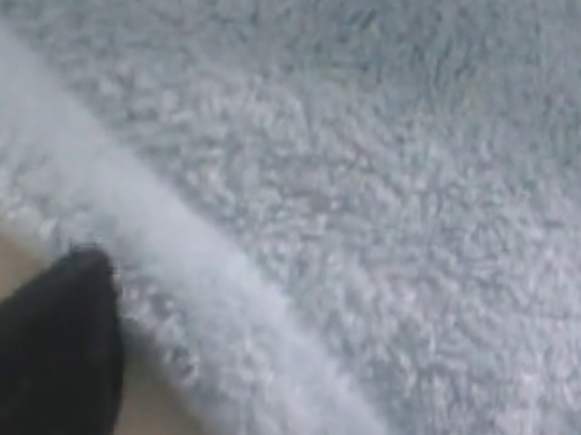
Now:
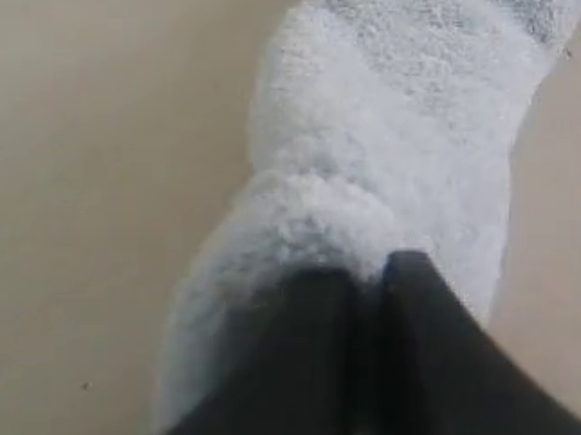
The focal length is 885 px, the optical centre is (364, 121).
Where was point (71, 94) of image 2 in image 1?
out of view
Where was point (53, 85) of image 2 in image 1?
out of view
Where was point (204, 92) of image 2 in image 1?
out of view
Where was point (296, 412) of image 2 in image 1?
on the gripper
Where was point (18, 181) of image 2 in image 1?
out of view
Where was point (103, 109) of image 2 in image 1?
out of view
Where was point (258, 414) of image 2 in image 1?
on the gripper
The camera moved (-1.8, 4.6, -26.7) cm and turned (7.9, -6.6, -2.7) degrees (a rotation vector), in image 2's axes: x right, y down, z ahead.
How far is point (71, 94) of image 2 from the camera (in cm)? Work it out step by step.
In image 1: out of view, so can't triangulate
Depth ≈ 35.7 cm
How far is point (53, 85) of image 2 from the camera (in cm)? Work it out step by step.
In image 1: out of view, so can't triangulate
Depth ≈ 35.7 cm
